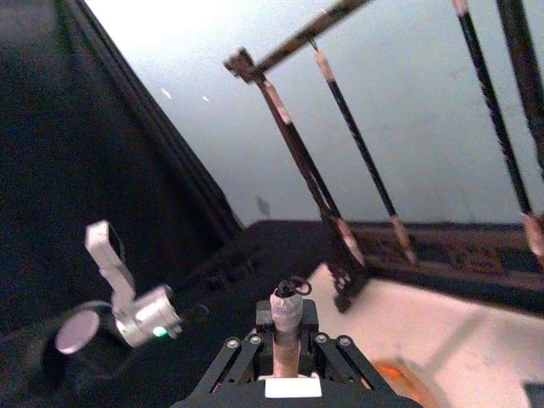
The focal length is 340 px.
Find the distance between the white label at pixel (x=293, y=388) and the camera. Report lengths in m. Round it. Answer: 0.09 metres
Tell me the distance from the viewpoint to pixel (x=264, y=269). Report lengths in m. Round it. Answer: 0.72 metres
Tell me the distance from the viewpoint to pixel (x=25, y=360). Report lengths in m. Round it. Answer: 0.43 metres
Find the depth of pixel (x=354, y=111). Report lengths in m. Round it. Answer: 0.53 metres
